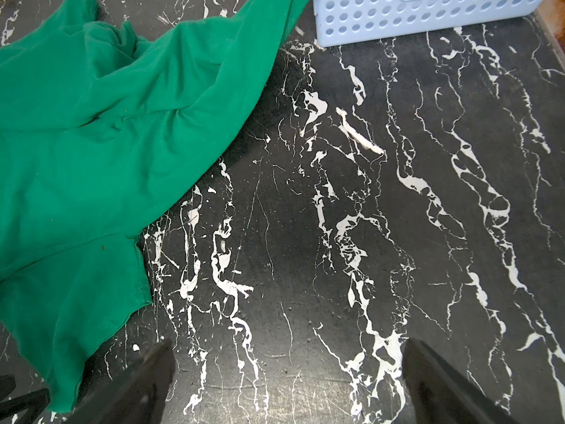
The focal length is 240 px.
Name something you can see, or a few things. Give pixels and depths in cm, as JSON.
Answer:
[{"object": "pale blue perforated basket", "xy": [423, 15], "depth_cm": 26.4}, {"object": "green t-shirt", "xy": [82, 143], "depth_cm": 31.0}]

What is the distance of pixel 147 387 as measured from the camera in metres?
0.077

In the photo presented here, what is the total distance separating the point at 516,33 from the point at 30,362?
0.636m

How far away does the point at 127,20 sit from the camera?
15.10 inches

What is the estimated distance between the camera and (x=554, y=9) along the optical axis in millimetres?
295

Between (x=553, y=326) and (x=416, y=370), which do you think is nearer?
(x=416, y=370)

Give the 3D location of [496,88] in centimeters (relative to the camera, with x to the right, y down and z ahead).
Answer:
(23.0, -12.3, 25.7)

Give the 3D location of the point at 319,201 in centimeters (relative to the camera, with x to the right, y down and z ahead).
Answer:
(4.0, -1.0, 26.5)

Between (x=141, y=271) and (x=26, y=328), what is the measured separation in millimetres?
144

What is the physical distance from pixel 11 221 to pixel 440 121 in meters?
0.517

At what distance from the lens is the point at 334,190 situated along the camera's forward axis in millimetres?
265

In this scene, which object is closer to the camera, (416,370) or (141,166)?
(416,370)

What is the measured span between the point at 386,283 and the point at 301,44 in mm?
288

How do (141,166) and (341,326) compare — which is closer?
(341,326)

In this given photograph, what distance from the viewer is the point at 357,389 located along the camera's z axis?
0.220 m

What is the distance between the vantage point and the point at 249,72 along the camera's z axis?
10.09 inches

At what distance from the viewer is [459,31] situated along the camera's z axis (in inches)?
11.01

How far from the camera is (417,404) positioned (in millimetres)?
91
